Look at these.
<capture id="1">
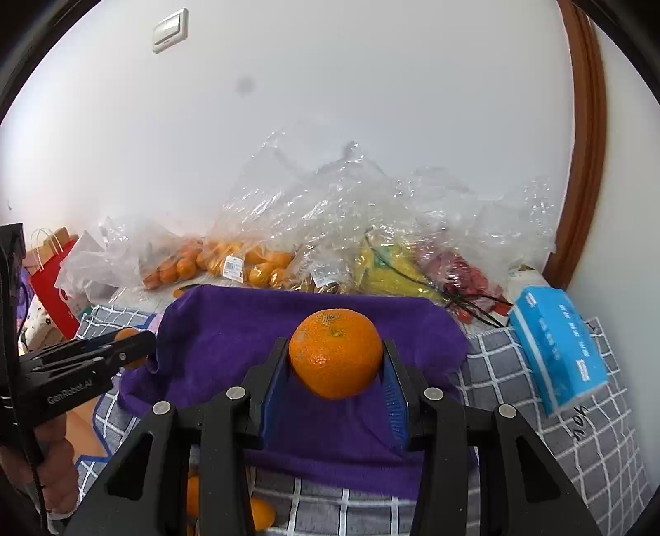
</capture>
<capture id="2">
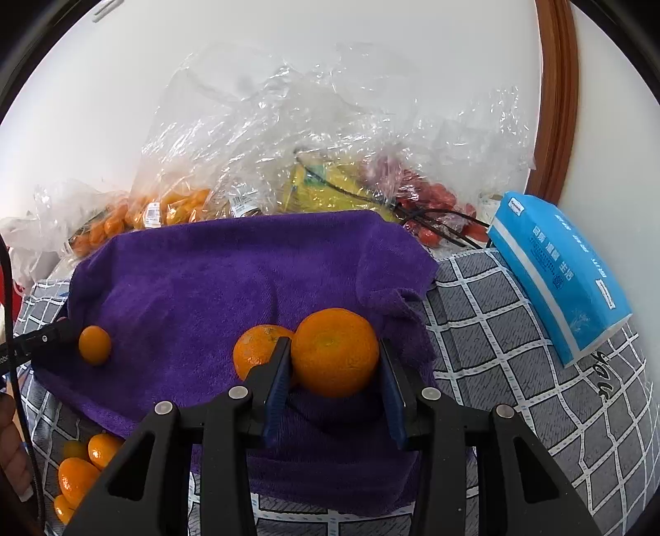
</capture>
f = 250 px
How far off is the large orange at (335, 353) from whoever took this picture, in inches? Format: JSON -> {"answer_in": 3.9}
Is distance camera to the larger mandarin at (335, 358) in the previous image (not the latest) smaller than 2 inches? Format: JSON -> {"answer": false}
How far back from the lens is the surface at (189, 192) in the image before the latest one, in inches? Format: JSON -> {"answer_in": 16.9}
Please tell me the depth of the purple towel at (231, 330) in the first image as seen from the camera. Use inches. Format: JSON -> {"answer_in": 12.5}
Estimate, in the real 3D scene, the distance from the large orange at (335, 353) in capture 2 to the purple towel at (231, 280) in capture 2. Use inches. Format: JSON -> {"answer_in": 5.8}
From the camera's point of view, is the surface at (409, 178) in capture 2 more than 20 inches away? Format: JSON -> {"answer": false}
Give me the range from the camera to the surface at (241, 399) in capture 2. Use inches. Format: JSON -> {"answer_in": 2.8}
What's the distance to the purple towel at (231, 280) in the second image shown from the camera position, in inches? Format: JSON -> {"answer_in": 8.3}
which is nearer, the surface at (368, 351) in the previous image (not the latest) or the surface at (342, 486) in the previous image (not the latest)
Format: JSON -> {"answer": "surface at (368, 351) in the previous image (not the latest)"}
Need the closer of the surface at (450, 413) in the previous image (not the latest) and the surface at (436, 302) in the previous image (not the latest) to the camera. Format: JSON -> {"answer": "surface at (450, 413) in the previous image (not the latest)"}
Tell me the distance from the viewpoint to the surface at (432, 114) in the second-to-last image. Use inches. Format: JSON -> {"answer_in": 12.4}
